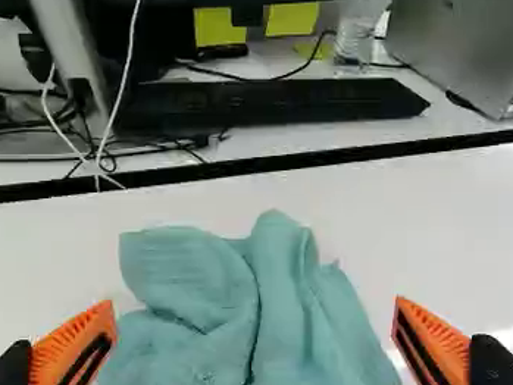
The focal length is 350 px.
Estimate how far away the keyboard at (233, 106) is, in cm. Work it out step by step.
Actual size ≈ 42.5 cm
Edges: (119, 109), (426, 102)
Size in the image = √((426 - 119)² + (109 - 102)²) = 307 px
Distance from the camera = focal length · actual size / size in the image = 350 · 42.5 / 307 = 48.5 cm
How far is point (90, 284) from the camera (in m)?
0.309
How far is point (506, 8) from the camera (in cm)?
43.8
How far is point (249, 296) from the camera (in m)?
0.263
